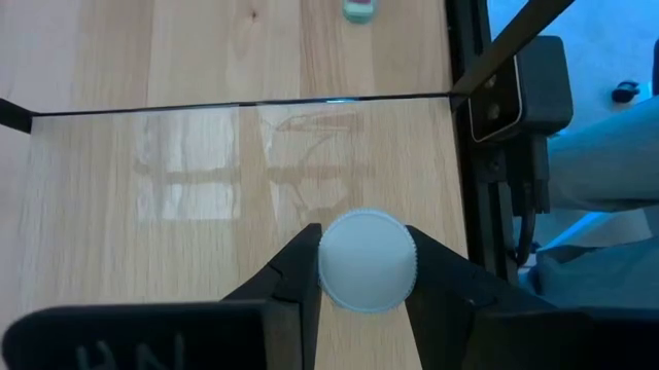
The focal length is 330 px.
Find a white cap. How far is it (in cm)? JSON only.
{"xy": [367, 251], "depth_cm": 8.7}
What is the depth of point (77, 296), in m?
0.144
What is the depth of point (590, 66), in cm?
110.8
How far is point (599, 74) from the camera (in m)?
1.103
